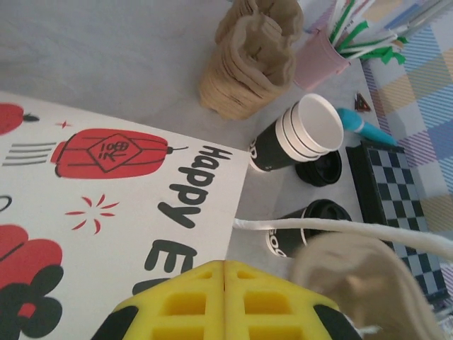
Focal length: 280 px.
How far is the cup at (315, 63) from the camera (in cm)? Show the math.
True size ≈ 8.4 cm
Opposite edges: (303, 46), (326, 78)
Apparent size = sqrt((326 - 303)^2 + (78 - 46)^2) = 39 px
Depth = focal length * true size / apparent size = 280 * 8.4 / 39 = 60.3 cm
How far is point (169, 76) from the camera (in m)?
0.47
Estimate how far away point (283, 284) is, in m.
0.07
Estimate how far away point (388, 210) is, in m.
0.59
